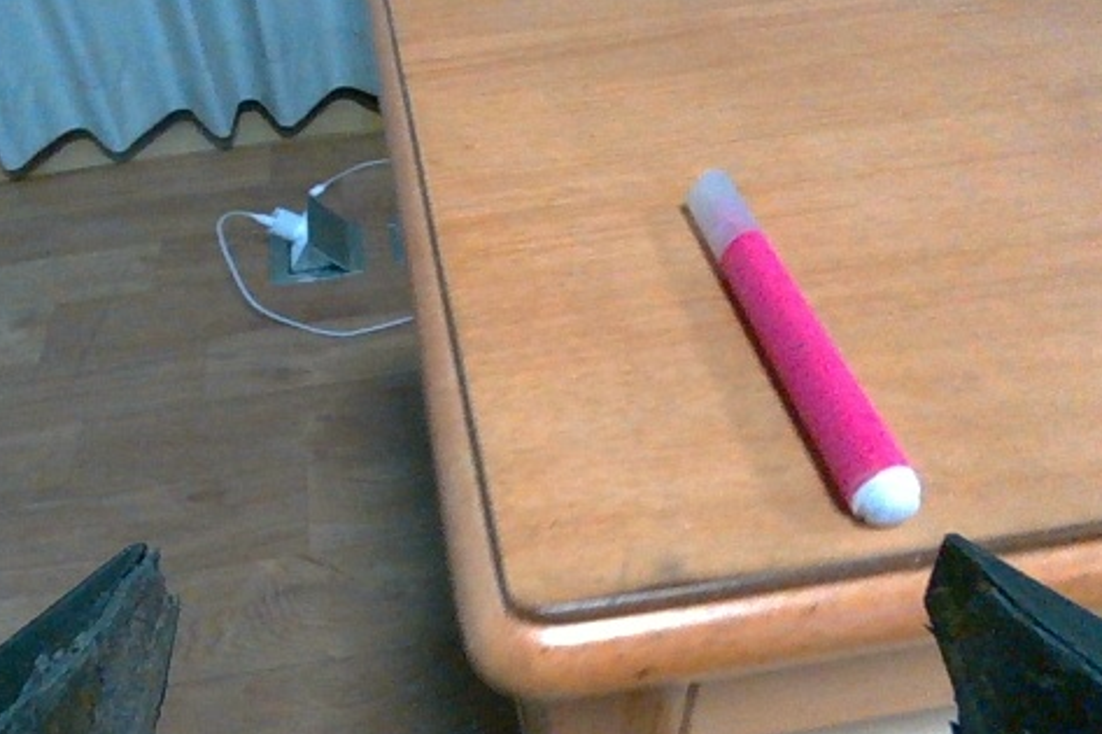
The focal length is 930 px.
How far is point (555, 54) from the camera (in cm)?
42.8
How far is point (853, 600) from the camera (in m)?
0.208
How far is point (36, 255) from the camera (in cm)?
131.5
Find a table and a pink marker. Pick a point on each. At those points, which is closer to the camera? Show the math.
Table: pixel (634, 36), depth ≈ 43.7 cm
Pink marker: pixel (802, 350), depth ≈ 23.9 cm
Compare the depths: 23.9 < 43.7
Answer: pink marker
